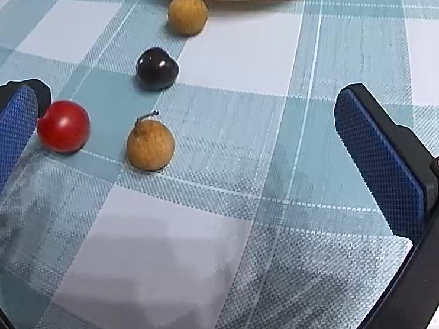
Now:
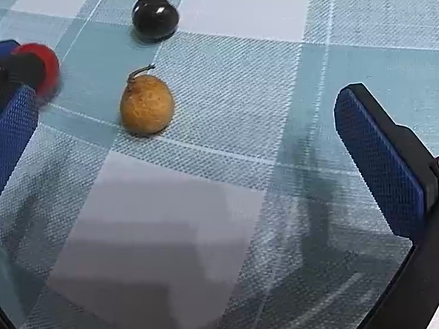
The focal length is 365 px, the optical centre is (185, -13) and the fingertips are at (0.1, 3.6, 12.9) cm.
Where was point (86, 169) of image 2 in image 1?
[92, 200]
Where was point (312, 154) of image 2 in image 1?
[293, 190]
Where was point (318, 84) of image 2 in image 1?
[299, 132]
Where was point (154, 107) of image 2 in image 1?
[158, 147]
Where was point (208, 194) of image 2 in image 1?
[202, 223]
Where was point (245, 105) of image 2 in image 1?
[235, 148]
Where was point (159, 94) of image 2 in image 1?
[163, 137]
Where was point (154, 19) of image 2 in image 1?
[156, 71]
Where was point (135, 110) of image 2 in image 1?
[141, 150]
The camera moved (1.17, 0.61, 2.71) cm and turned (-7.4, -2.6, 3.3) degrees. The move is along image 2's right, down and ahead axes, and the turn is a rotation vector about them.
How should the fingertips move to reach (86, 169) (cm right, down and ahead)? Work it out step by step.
In image 1: (92, 200)
Lens distortion: noticeable, but triangulation still works here
Corrected for the turn = (92, 200) rotated by (7.4, 2.6, -3.3) degrees = (125, 143)
Shift in x = 125 - 86 = 39 px
Pixels from centre = 125 - 185 = -60 px
Depth = (focal length × move right - pixels from centre × move ahead) / shift = (365 × 1.17 - (-60) × 2.71) / 39 = (427.05 - (-162.6)) / 39 = 589.65 / 39 = 15.1 cm
Right of the camera ≈ -4.7 cm
Down from the camera ≈ 8.5 cm
Offset = (right, down, depth) - fingertips = (-4.7, 8.5, 15.1) - (0.1, 3.6, 12.9) = (-4.8, 4.9, 2.2) cm
Between the fingers? no
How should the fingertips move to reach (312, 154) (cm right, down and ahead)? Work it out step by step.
In image 1: (293, 190)
Lens distortion: too large to triangulate
Depth by eye ≈ 13.5 cm
Right of the camera ≈ 5.3 cm
Down from the camera ≈ 7.0 cm
Offset = (right, down, depth) - fingertips = (5.3, 7.0, 13.5) - (0.1, 3.6, 12.9) = (5.2, 3.4, 0.6) cm
Between the fingers? no
